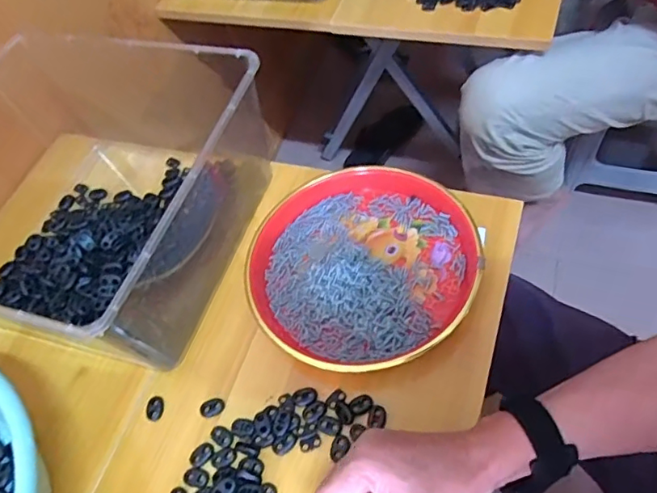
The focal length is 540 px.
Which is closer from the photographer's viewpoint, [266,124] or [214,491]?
[214,491]

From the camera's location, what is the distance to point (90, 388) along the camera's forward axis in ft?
1.674

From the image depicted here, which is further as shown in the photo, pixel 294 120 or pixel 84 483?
pixel 294 120

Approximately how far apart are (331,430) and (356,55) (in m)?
0.867

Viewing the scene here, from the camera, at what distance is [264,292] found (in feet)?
1.700

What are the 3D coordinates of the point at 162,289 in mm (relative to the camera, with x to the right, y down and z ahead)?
(-156, 42, 517)

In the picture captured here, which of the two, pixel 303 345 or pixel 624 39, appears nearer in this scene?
pixel 303 345

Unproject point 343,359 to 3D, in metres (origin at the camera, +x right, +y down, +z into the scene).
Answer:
(0.014, 0.100, 0.470)

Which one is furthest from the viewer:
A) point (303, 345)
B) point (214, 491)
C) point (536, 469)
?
point (303, 345)

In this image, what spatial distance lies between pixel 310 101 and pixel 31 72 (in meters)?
0.646

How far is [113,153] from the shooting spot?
681 millimetres

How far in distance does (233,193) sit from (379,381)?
255mm

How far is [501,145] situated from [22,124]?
1.878ft

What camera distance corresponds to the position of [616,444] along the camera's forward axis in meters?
0.363

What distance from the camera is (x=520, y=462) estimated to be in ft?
1.164

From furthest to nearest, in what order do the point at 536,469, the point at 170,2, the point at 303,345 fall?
the point at 170,2
the point at 303,345
the point at 536,469

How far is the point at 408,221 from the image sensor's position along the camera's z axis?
1.774 ft

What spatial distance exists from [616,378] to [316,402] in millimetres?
238

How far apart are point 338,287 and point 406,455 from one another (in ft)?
0.597

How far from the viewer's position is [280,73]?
113.1cm

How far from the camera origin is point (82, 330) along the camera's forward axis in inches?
14.85

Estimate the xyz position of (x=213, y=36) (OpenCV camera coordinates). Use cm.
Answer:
(-21.0, -38.8, 103.0)

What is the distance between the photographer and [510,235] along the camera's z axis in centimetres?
52.3
